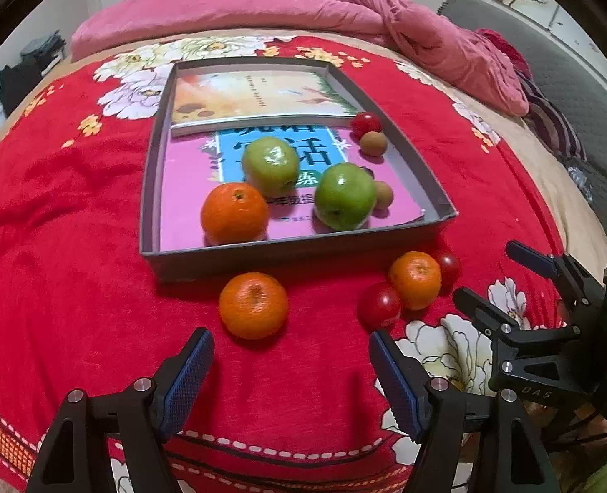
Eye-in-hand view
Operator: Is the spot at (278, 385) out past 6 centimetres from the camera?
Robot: Yep
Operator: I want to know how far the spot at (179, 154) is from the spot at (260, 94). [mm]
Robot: Straight line: 126 millimetres.
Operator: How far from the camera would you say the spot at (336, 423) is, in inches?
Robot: Looks like 5.0 inches.
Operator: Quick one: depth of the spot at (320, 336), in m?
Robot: Depth: 0.150 metres.
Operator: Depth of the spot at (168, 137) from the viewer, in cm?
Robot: 20.4 centimetres from the camera.
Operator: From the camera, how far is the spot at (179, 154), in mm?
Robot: 197 millimetres or so.
